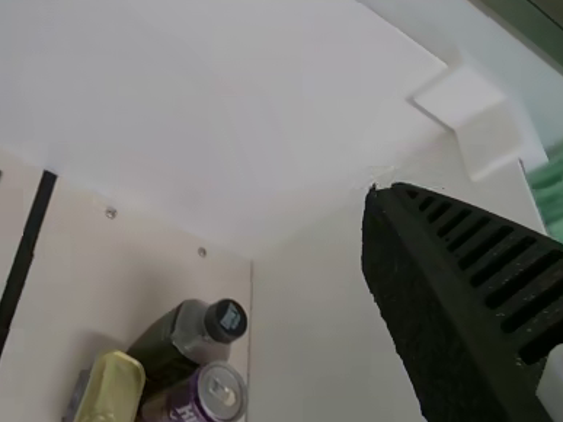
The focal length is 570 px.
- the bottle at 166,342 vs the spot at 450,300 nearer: The spot at 450,300.
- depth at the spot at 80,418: 20.8 inches.
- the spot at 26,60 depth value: 21.4 inches.
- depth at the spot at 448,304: 3.3 inches.
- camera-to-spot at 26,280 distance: 23.6 inches.
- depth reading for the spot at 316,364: 26.2 inches.
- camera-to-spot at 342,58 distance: 21.9 inches.
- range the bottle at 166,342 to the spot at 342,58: 12.8 inches.
